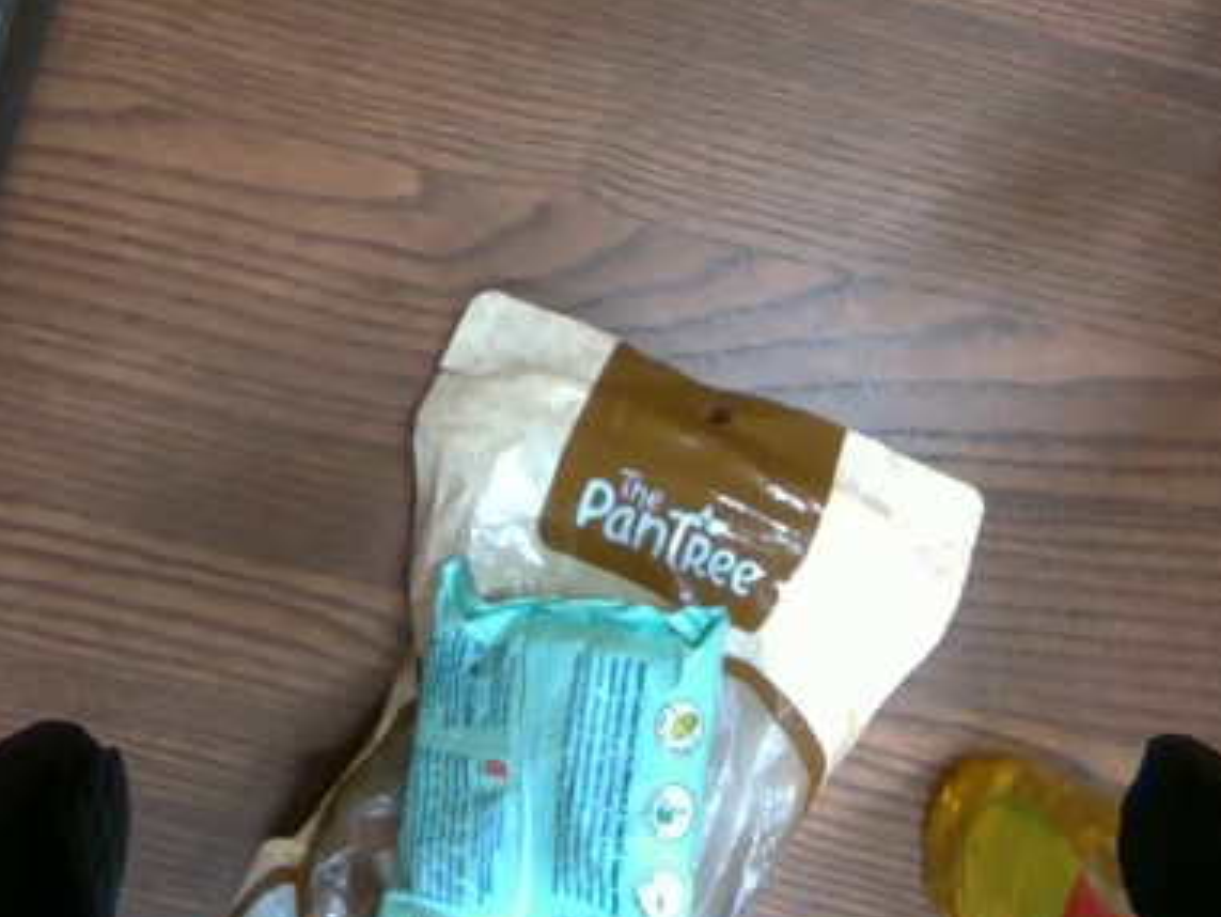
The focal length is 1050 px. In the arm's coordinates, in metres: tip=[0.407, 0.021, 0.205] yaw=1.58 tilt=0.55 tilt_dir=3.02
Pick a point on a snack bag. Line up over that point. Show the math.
Snack bag: at (655, 492)
Spot straight below the gripper: (551, 617)
Offset right in the image ≈ 0.027 m
Offset up in the image ≈ 0.031 m
Image right, in the arm's axes = (cos(yaw), sin(yaw)) = (cos(1.58), sin(1.58)) = (-0.009, 1.000)
Image up, in the arm's axes = (-sin(yaw), cos(yaw)) = (-1.000, -0.009)
Move = offset right × image right + offset up × image up = 0.027 × (-0.009, 1.000) + 0.031 × (-1.000, -0.009) = (-0.031, 0.027) m
Target = tip + move = (0.407, 0.021) + (-0.031, 0.027) = (0.376, 0.048) m
Distance to move = √((-0.031)² + 0.027²) = 0.041 m
Lined up to begin with (within 0.02 m)? 0.041 ≥ 0.02, so no
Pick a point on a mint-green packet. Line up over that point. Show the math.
Mint-green packet: at (543, 896)
Spot straight below the gripper: (551, 617)
Offset right in the image ≈ -0.002 m
Offset up in the image ≈ -0.065 m
Image right, in the arm's axes = (cos(yaw), sin(yaw)) = (cos(1.58), sin(1.58)) = (-0.009, 1.000)
Image up, in the arm's axes = (-sin(yaw), cos(yaw)) = (-1.000, -0.009)
Move = offset right × image right + offset up × image up = -0.002 × (-0.009, 1.000) + (-0.065) × (-1.000, -0.009) = (0.065, -0.001) m
Target = tip + move = (0.407, 0.021) + (0.065, -0.001) = (0.472, 0.020) m
Distance to move = √(0.065² + (-0.001)²) = 0.065 m
Lined up to begin with (within 0.02 m)? 0.065 ≥ 0.02, so no
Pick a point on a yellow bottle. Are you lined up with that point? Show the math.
Yellow bottle: at (1020, 835)
Spot straight below the gripper: (551, 617)
Offset right in the image ≈ 0.120 m
Offset up in the image ≈ -0.056 m
Image right, in the arm's axes = (cos(yaw), sin(yaw)) = (cos(1.58), sin(1.58)) = (-0.009, 1.000)
Image up, in the arm's axes = (-sin(yaw), cos(yaw)) = (-1.000, -0.009)
Move = offset right × image right + offset up × image up = 0.120 × (-0.009, 1.000) + (-0.056) × (-1.000, -0.009) = (0.055, 0.121) m
Target = tip + move = (0.407, 0.021) + (0.055, 0.121) = (0.462, 0.142) m
Distance to move = √(0.055² + 0.121²) = 0.133 m
Lined up (within 0.02 m)? 0.133 ≥ 0.02, so no
